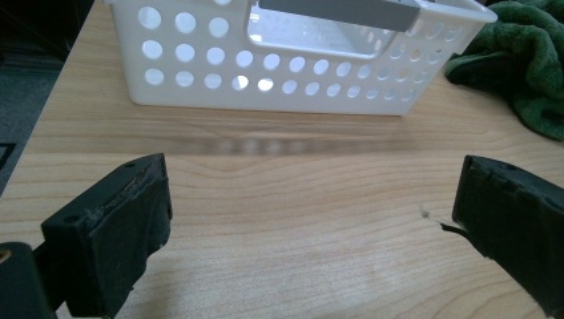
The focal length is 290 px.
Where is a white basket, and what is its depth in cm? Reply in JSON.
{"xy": [218, 53], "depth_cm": 14.8}
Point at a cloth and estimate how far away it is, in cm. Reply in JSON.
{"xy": [510, 63], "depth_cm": 28.1}
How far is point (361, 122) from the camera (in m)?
0.205
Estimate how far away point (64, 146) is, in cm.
13.3
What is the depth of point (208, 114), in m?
0.171
